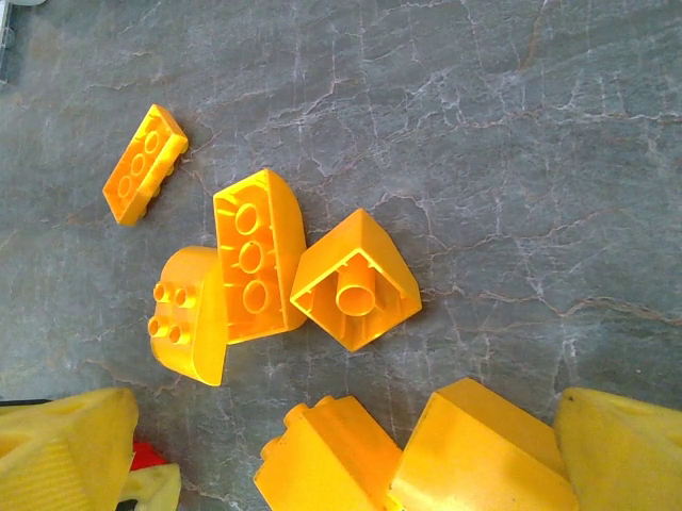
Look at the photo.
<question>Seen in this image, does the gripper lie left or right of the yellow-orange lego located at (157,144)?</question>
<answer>Right.</answer>
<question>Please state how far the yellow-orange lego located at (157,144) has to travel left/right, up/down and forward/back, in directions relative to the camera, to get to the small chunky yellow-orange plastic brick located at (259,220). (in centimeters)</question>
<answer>Right by 7 cm; down by 5 cm; back by 7 cm.</answer>
